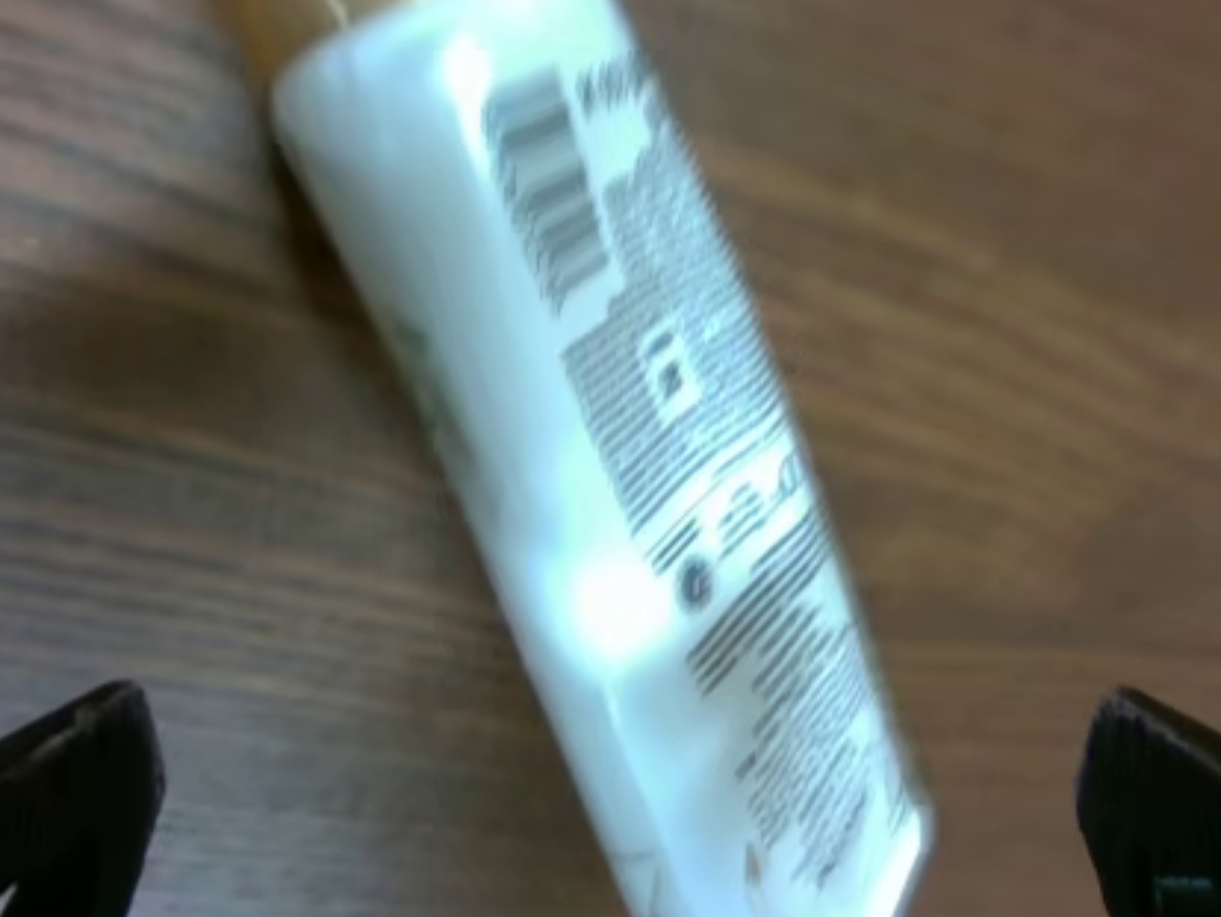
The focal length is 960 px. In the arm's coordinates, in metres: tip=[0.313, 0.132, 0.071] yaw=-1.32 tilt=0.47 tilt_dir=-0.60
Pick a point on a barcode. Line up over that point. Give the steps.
Barcode: pixel (538, 166)
Where the gripper would land: (510, 605)
Offset right in the picture ~ 0.002 m
Offset up in the picture ~ 0.058 m
Picture right, in the arm's axes = (cos(yaw), sin(yaw)) = (cos(-1.32), sin(-1.32)) = (0.248, -0.969)
Picture up, in the arm's axes = (-sin(yaw), cos(yaw)) = (0.969, 0.248)
Move = offset right * picture right + offset up * picture up = 0.002 * (0.248, -0.969) + 0.058 * (0.969, 0.248) = (0.057, 0.012) m
New position = tip + move = (0.313, 0.132) + (0.057, 0.012) = (0.370, 0.144) m
Length of the move = sqrt(0.057**2 + 0.012**2) = 0.058 m
Lined up to begin with (within 0.02 m)? 0.058 >= 0.02, so no
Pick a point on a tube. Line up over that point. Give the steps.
Tube: pixel (597, 364)
Where the gripper would land: (510, 605)
Offset right in the picture ~ 0.010 m
Offset up in the picture ~ 0.034 m
Picture right, in the arm's axes = (cos(yaw), sin(yaw)) = (cos(-1.32), sin(-1.32)) = (0.248, -0.969)
Picture up, in the arm's axes = (-sin(yaw), cos(yaw)) = (0.969, 0.248)
Move = offset right * picture right + offset up * picture up = 0.010 * (0.248, -0.969) + 0.034 * (0.969, 0.248) = (0.035, -0.001) m
New position = tip + move = (0.313, 0.132) + (0.035, -0.001) = (0.348, 0.131) m
Length of the move = sqrt(0.035**2 + (-0.001)**2) = 0.035 m
Lined up to begin with (within 0.02 m)? 0.035 >= 0.02, so no
